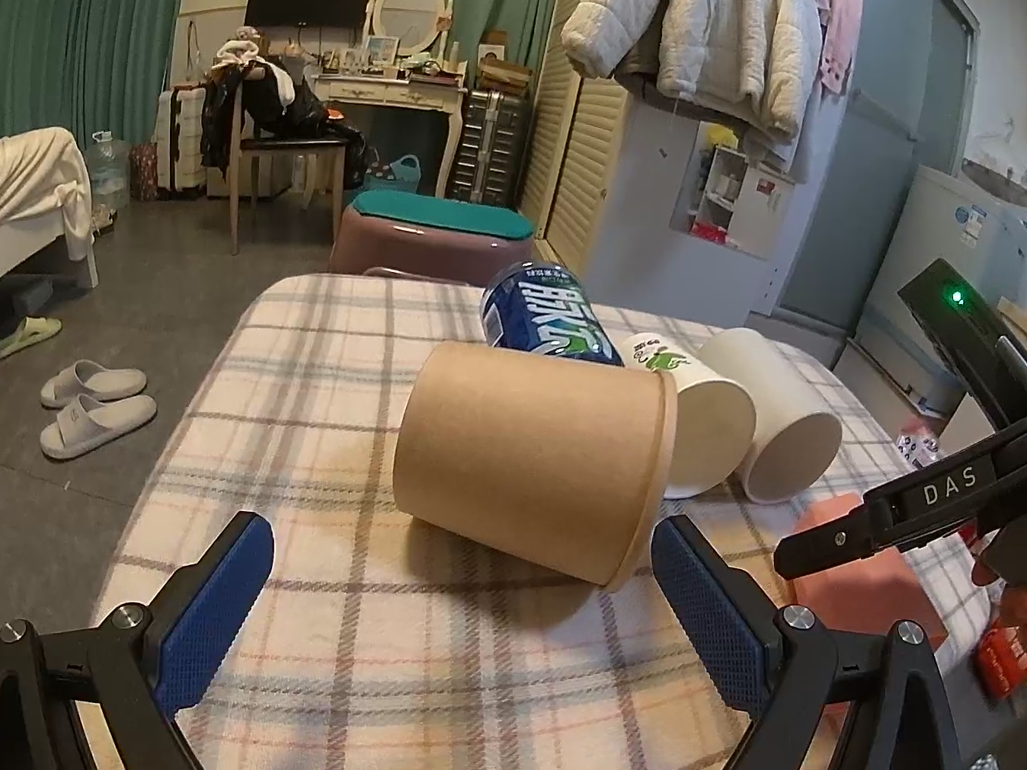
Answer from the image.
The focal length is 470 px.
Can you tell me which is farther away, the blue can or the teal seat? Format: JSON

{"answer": "teal seat"}

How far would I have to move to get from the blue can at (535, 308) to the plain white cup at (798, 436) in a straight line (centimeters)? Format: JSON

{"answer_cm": 16.0}

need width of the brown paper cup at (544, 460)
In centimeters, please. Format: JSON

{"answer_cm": 8.6}

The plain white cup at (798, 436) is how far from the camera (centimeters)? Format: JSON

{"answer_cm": 20.3}

